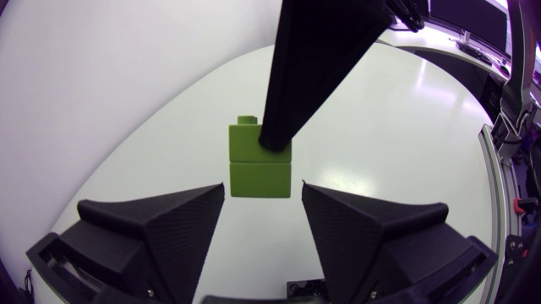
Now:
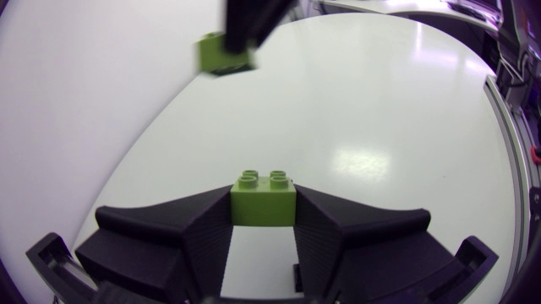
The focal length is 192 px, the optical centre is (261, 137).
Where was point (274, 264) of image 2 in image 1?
[265, 280]
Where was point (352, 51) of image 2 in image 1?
[360, 82]
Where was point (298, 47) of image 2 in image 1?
hidden
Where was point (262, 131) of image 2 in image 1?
hidden
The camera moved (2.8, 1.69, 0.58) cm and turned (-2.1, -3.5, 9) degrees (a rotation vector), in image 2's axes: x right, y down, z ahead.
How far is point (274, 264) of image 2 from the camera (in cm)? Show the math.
Same point in image 1: (265, 280)
Lens distortion: too large to triangulate
Depth by eye: about 17.7 cm
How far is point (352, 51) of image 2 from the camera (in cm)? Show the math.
Same point in image 1: (360, 82)
Lens distortion: too large to triangulate
Depth by eye: about 41.2 cm
